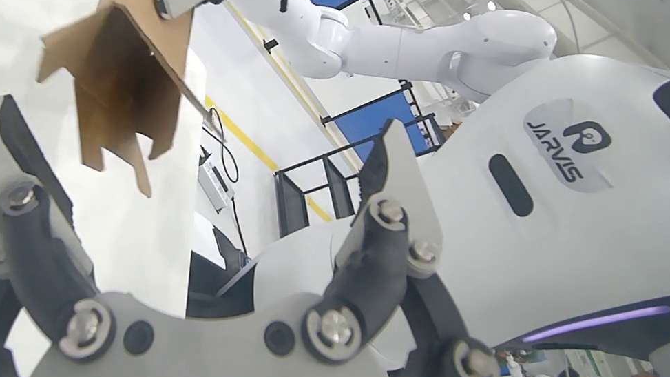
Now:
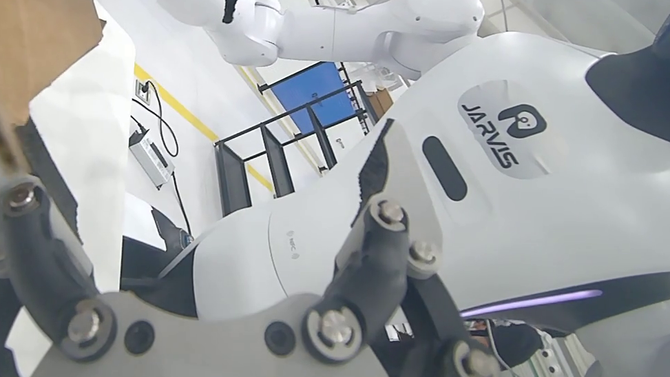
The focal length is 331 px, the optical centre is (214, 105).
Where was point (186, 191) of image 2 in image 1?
[244, 216]
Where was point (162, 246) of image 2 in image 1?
[222, 265]
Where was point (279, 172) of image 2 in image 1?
[341, 206]
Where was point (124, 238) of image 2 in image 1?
[193, 253]
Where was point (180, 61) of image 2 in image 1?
[243, 90]
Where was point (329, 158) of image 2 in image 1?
hidden
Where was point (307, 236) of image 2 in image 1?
hidden
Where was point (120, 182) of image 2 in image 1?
[190, 189]
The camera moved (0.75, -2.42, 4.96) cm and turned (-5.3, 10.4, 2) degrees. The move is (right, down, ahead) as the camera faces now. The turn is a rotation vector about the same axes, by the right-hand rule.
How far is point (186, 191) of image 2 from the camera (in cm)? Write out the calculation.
In image 1: (244, 216)
Lens distortion: small
Without the rotation = (244, 216) rotated by (5.3, -10.4, -2) degrees = (187, 183)
Disparity in y = 183 - 191 = -8 px, too small to triangulate
Depth ≈ 181.2 cm
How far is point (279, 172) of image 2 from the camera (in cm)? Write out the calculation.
In image 1: (341, 206)
Lens distortion: small
Without the rotation = (341, 206) rotated by (5.3, -10.4, -2) degrees = (277, 166)
Disparity in y = 166 - 172 = -6 px, too small to triangulate
Depth ≈ 210.0 cm
